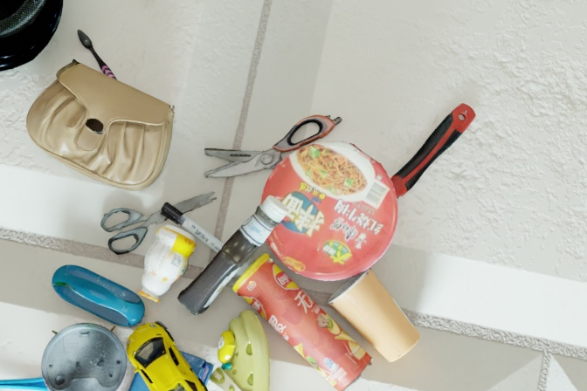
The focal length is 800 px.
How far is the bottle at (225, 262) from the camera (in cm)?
111.7
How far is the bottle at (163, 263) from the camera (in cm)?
115.0
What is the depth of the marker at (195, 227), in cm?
117.1
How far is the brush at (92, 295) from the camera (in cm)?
114.3
